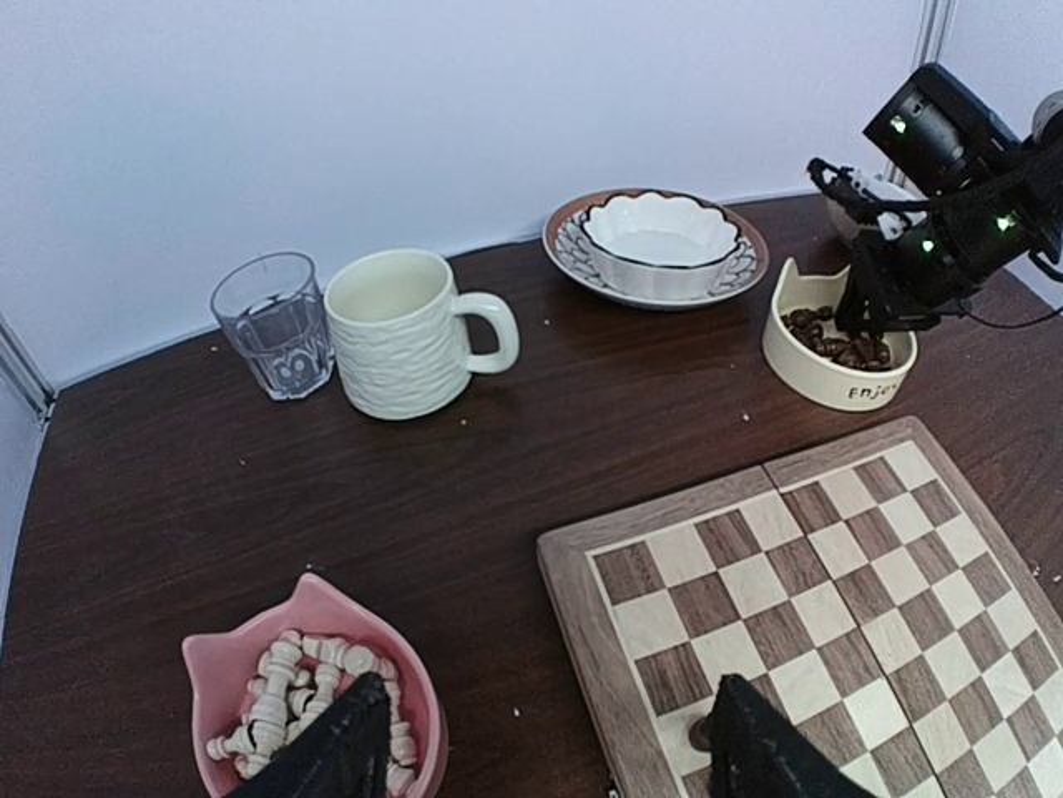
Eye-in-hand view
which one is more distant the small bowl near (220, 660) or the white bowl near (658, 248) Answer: the white bowl
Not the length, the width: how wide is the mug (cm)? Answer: 11.7 cm
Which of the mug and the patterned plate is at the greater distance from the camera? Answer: the patterned plate
